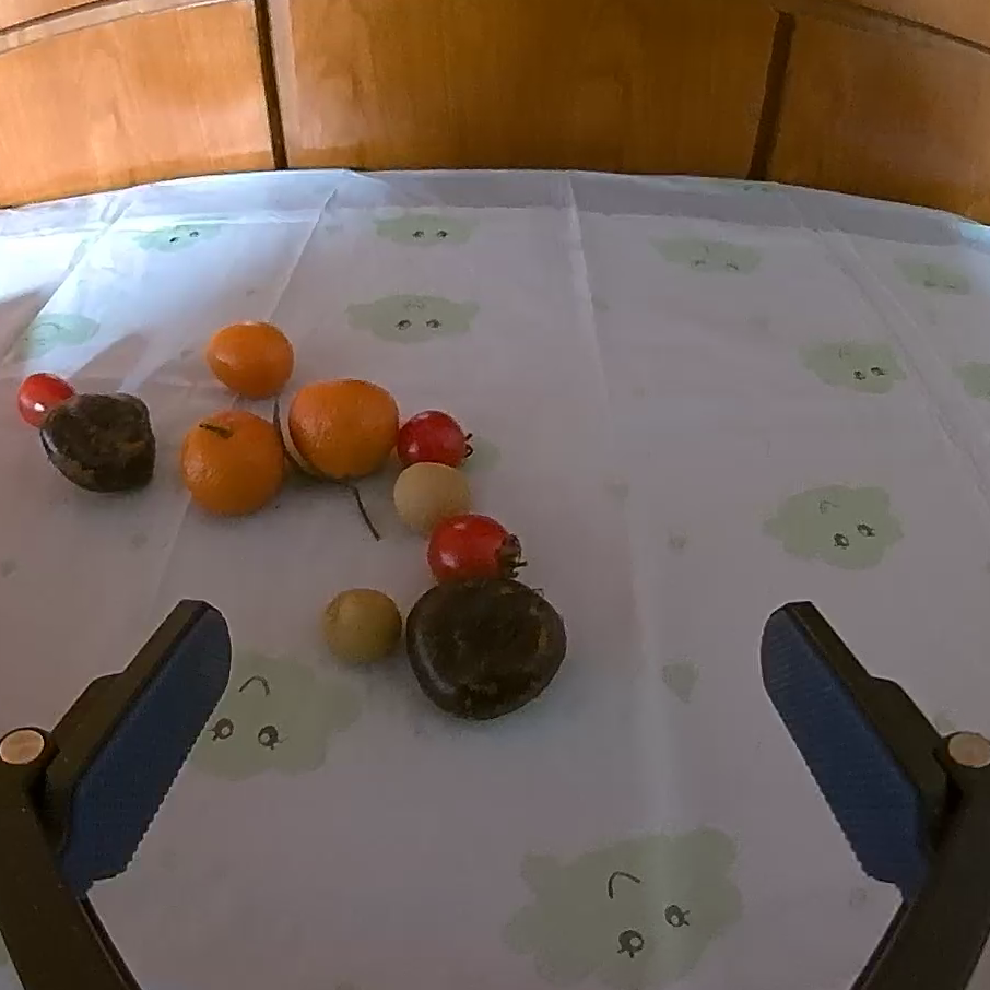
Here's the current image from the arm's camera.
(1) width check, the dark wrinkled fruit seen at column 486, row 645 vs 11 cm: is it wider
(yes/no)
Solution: no
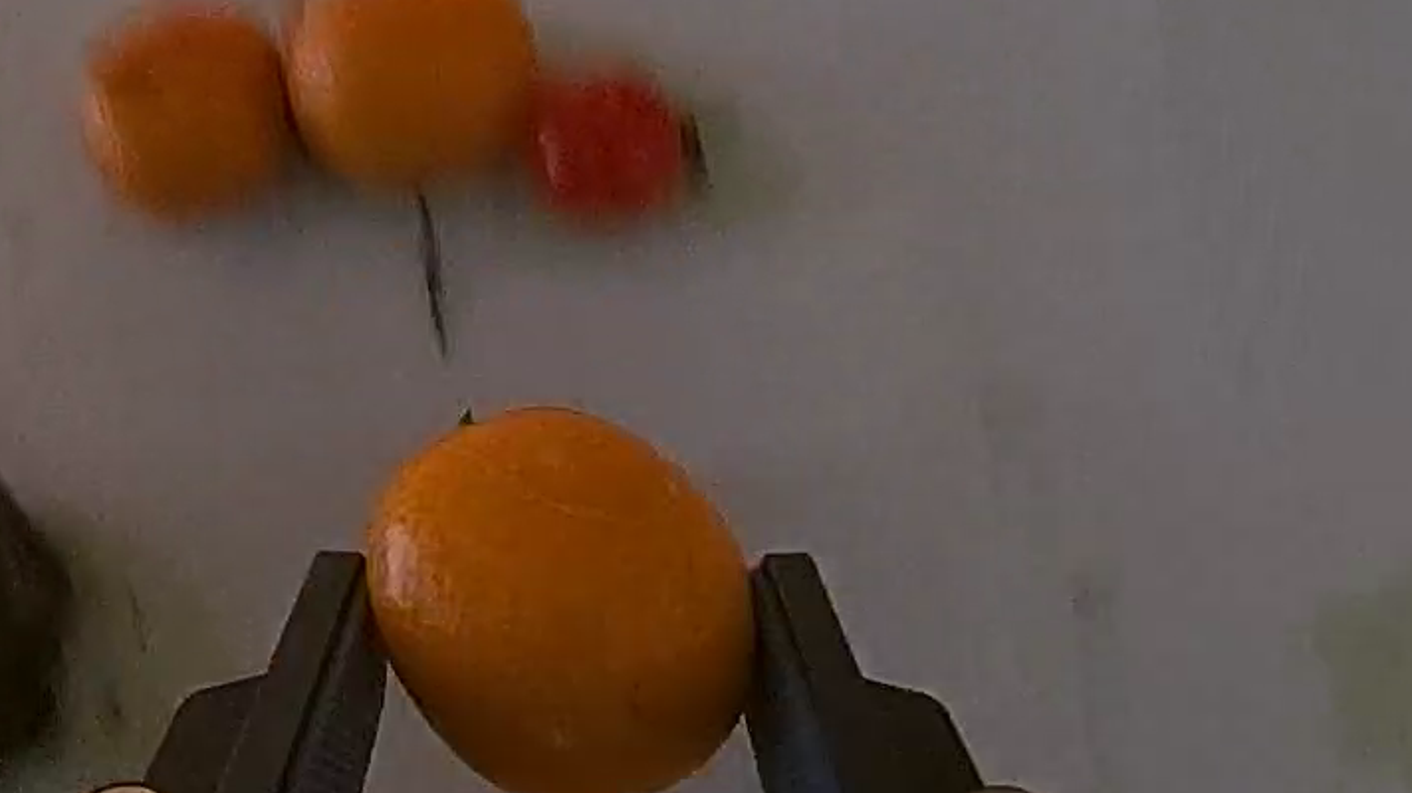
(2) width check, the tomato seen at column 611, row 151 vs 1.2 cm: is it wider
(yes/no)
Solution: yes
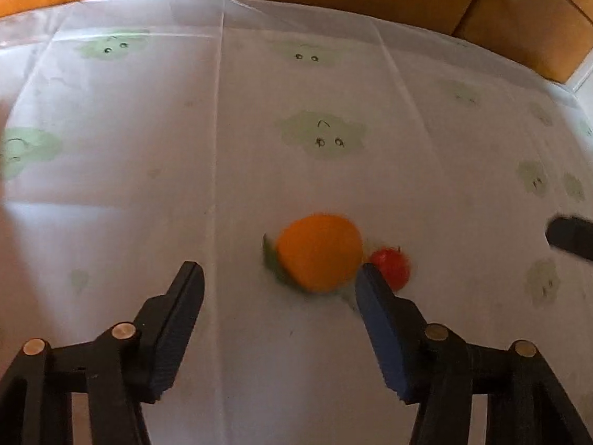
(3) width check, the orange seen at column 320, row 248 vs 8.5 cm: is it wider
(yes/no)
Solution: no
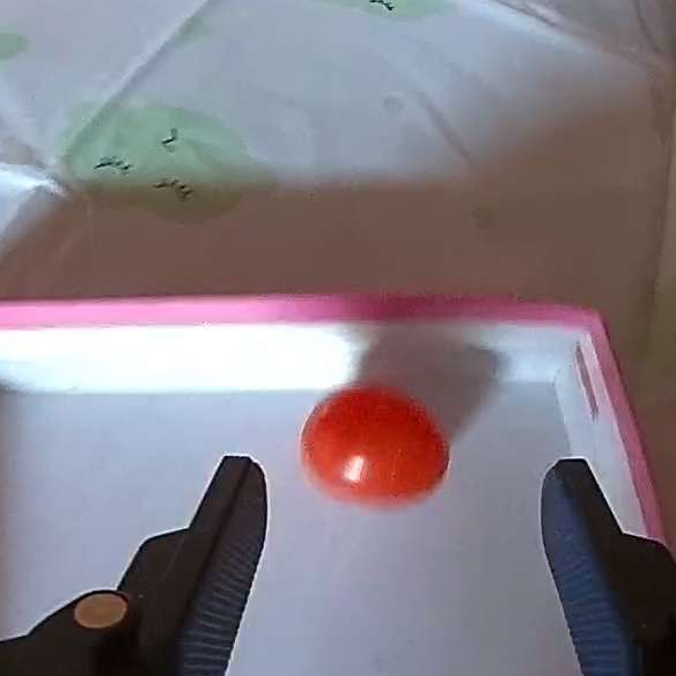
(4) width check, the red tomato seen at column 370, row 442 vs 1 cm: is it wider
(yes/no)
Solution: yes
